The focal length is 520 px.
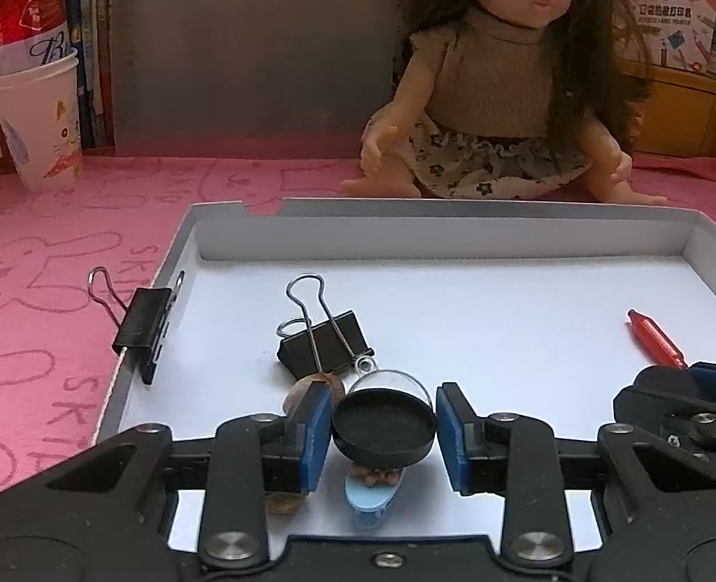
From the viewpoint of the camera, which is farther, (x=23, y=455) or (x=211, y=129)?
(x=211, y=129)

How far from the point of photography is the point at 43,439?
0.564 ft

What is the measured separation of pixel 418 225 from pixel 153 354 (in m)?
0.146

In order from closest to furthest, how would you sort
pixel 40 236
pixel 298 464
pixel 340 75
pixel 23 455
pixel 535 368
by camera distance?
pixel 298 464 < pixel 23 455 < pixel 535 368 < pixel 40 236 < pixel 340 75

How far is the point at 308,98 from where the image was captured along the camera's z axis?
0.381 metres

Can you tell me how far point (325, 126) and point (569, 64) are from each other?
0.188 m

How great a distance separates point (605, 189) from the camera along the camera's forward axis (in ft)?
1.061

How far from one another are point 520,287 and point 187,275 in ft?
0.537

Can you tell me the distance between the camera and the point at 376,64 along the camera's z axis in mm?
370

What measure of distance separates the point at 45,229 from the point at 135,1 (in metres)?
0.191

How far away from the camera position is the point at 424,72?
32.5 centimetres

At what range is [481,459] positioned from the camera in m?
0.102

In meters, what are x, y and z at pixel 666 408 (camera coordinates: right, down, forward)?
(0.104, 0.041, 0.152)

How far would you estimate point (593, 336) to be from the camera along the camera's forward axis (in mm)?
228

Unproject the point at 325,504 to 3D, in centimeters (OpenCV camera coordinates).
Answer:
(-1.1, 6.9, 15.8)

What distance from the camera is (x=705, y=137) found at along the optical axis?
1.302 ft

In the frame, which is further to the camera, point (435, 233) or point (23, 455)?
point (435, 233)

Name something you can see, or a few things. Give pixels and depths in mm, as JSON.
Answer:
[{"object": "long-haired doll", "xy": [501, 64], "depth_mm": 307}, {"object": "small black round case", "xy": [382, 422], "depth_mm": 154}, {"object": "paper cup", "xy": [34, 106], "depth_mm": 300}, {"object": "white shallow tray", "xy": [447, 208], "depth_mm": 261}]
